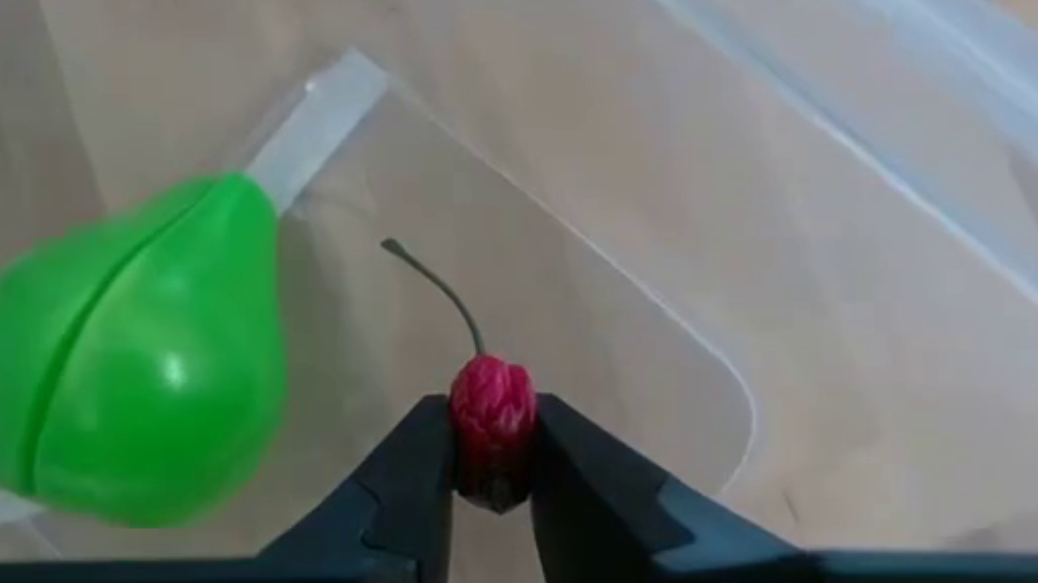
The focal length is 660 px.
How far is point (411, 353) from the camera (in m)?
0.14
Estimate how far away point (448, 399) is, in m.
0.10
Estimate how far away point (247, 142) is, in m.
0.14
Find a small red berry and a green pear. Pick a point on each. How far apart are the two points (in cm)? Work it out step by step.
Small red berry: pixel (492, 415), depth ≈ 9.7 cm
Green pear: pixel (120, 379), depth ≈ 8.5 cm
Gap in the image plane ≈ 5.0 cm
Depth gap = 9.7 - 8.5 = 1.2 cm
Distance = sqrt(gap in the image plane^2 + depth gap^2) = sqrt(5.0^2 + 1.2^2) = 5.1 cm
